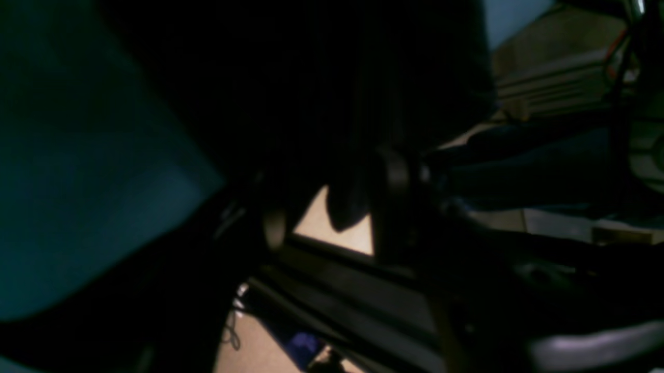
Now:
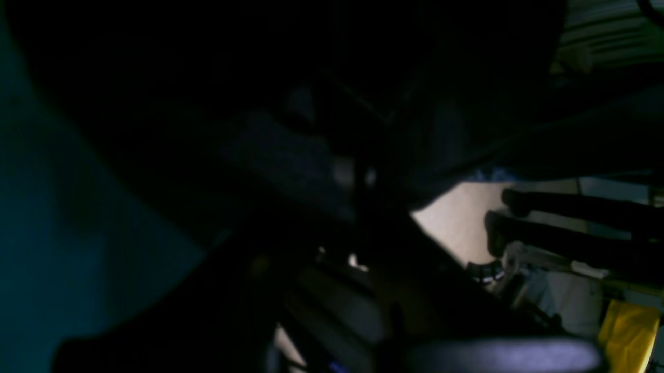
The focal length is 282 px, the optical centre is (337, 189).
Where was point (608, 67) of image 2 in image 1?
[545, 115]
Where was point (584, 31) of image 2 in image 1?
[525, 85]
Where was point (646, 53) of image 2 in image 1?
[573, 105]
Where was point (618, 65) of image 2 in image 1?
[552, 113]
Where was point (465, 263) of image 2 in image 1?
hidden
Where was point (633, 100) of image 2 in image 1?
[564, 142]
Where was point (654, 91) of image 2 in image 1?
[579, 135]
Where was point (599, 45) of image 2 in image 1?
[537, 97]
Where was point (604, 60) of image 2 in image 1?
[541, 109]
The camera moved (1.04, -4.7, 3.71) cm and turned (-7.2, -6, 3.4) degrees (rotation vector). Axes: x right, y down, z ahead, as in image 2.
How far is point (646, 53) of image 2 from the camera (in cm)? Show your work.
Same point in image 1: (573, 105)
Lens distortion: too large to triangulate
Depth by eye ≈ 52.6 cm
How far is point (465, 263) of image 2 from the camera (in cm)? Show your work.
Same point in image 1: hidden, so can't triangulate
Depth by eye ≈ 139.6 cm
